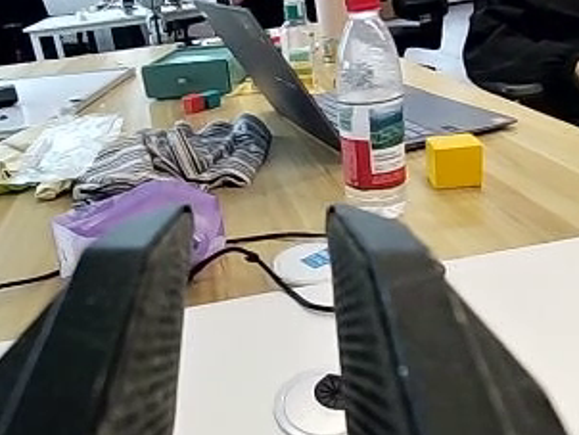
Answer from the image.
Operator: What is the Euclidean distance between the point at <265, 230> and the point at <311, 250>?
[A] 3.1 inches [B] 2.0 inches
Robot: [A]
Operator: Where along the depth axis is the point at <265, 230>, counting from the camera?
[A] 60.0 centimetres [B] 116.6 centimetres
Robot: [A]
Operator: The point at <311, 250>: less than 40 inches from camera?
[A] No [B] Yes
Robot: [B]
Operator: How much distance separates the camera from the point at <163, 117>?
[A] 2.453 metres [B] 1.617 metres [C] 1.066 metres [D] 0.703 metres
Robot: [C]
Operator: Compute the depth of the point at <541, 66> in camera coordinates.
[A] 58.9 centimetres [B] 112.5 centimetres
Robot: [B]
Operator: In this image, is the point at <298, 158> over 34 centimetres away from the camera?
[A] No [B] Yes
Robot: [B]
